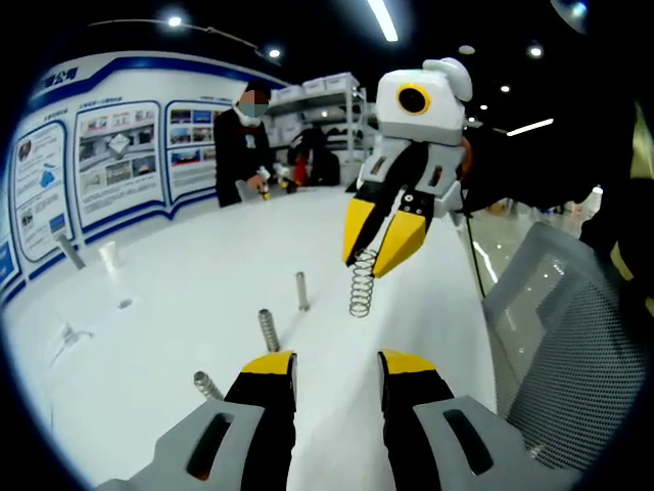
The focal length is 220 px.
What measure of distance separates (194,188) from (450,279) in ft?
7.936

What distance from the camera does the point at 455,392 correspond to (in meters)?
0.157

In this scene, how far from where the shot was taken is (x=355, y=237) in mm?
144

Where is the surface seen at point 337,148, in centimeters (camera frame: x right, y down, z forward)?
(6.2, -116.4, 228.9)

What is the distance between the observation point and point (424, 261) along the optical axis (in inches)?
16.87

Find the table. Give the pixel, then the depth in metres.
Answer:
(230, 261), 0.459 metres

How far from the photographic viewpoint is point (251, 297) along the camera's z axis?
1.089ft

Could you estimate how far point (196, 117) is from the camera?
165.3 centimetres

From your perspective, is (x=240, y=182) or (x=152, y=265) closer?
(x=152, y=265)

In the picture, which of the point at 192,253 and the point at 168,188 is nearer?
the point at 192,253

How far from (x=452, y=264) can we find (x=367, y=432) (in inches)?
14.79

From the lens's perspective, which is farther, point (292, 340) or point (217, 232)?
point (217, 232)

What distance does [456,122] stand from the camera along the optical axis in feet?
0.417

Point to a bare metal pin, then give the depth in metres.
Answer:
(304, 289), 0.288 metres

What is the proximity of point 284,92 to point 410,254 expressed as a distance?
286.7 cm

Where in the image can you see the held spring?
(360,283)

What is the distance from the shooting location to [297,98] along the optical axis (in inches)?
79.68

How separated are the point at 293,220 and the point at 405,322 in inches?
23.26

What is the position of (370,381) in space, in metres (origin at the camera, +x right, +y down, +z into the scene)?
(0.038, 0.131, 0.188)

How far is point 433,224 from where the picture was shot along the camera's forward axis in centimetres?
67.5
